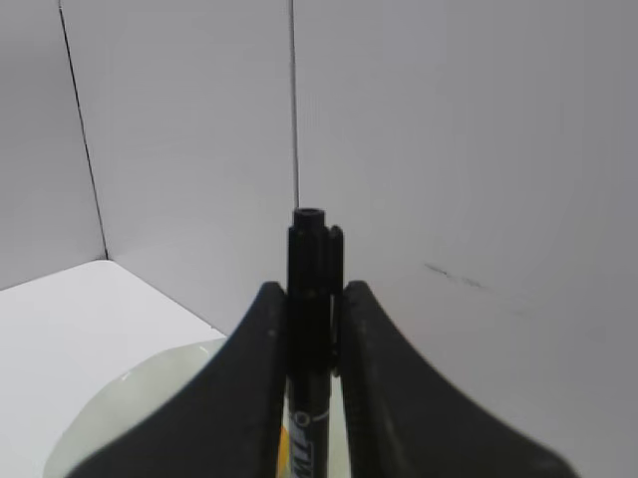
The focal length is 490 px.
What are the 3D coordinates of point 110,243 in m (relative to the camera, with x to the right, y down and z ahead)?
(-0.299, 0.032, 0.699)

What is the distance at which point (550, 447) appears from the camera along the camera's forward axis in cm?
29.1

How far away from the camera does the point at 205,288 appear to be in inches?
21.17

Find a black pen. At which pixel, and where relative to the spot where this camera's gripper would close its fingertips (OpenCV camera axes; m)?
(310, 300), offset (-0.001, -0.007, -0.009)

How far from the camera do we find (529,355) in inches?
11.20

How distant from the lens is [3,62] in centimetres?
57.6

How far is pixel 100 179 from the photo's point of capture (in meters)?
0.662

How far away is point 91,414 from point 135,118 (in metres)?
0.319

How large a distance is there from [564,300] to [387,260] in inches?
4.58

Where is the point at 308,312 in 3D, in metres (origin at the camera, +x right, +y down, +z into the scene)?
(-0.003, 0.021, 0.112)

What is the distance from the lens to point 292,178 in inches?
15.34

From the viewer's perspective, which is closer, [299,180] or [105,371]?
[299,180]

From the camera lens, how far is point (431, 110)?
0.946ft

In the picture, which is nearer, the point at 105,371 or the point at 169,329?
the point at 105,371

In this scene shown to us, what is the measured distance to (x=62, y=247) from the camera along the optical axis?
677mm

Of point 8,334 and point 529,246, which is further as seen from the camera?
point 8,334

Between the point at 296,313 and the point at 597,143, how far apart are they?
7.45 inches

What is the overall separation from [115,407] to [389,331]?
35.0 cm
